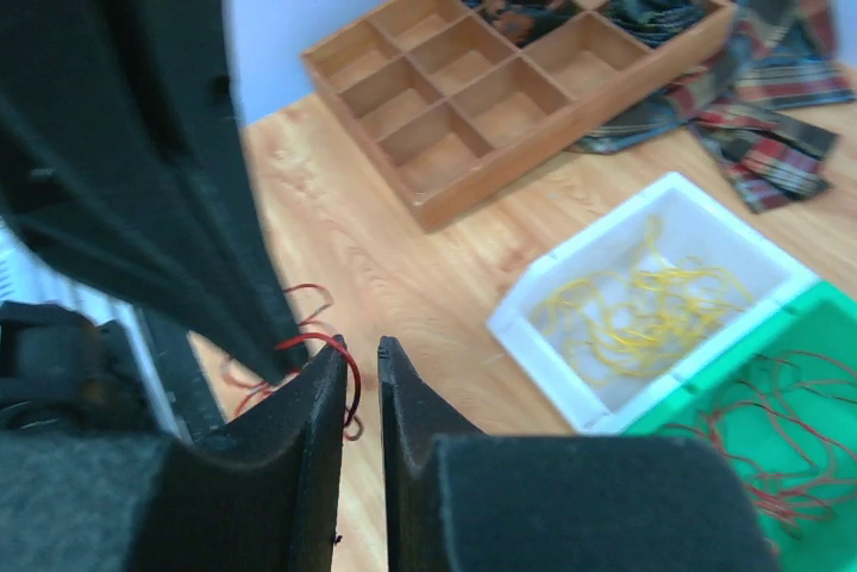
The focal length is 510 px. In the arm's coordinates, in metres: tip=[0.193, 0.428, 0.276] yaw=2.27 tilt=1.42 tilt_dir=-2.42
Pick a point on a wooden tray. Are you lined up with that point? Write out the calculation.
Wooden tray: pixel (505, 167)
Spot straight below the gripper: (418, 499)
Error right in the image ≈ 0.089 m
Error up in the image ≈ 0.275 m
Image right, in the arm's axes = (cos(yaw), sin(yaw)) = (cos(2.27), sin(2.27)) = (-0.644, 0.765)
Image up, in the arm's axes = (-sin(yaw), cos(yaw)) = (-0.765, -0.644)
Move = error right * image right + error up * image up = 0.089 * (-0.644, 0.765) + 0.275 * (-0.765, -0.644) = (-0.268, -0.109) m
Goal = tip + move = (0.193, 0.428) + (-0.268, -0.109) = (-0.075, 0.319) m
Distance to move = sqrt((-0.268)^2 + (-0.109)^2) = 0.289 m
Lined up (within 0.02 m)? 0.289 >= 0.02, so no
